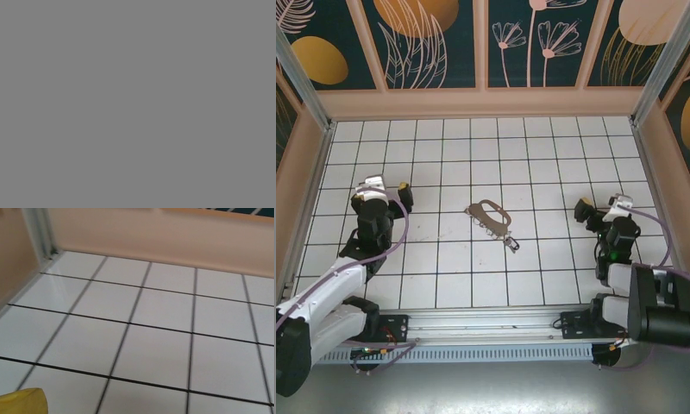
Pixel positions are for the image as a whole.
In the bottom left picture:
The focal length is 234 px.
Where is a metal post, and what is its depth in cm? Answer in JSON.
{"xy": [33, 213], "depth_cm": 49.8}
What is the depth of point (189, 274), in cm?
48.7
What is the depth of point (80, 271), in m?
0.471
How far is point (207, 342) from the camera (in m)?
0.349
